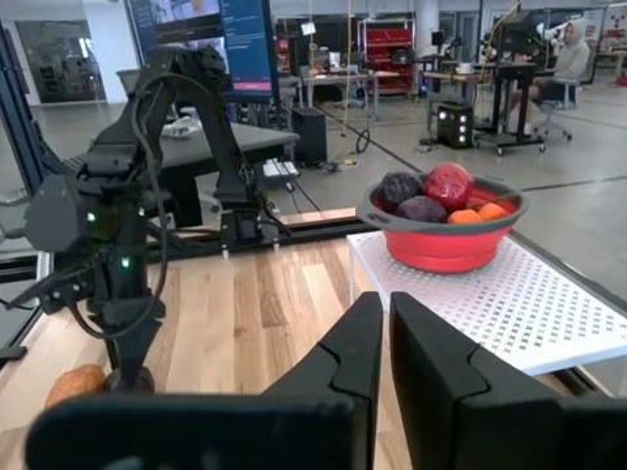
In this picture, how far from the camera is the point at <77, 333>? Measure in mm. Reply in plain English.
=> The point at <77, 333> sits 690 mm from the camera.
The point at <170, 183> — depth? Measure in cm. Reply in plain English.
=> Looking through the camera, the point at <170, 183> is about 112.4 cm away.
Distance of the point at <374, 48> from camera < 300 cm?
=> no
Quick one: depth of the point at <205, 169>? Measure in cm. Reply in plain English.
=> Seen from the camera, the point at <205, 169> lies at a depth of 114.1 cm.
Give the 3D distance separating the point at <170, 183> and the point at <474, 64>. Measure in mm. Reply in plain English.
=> The straight-line distance between the point at <170, 183> and the point at <474, 64> is 4606 mm.
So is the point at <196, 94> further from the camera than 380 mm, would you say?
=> yes
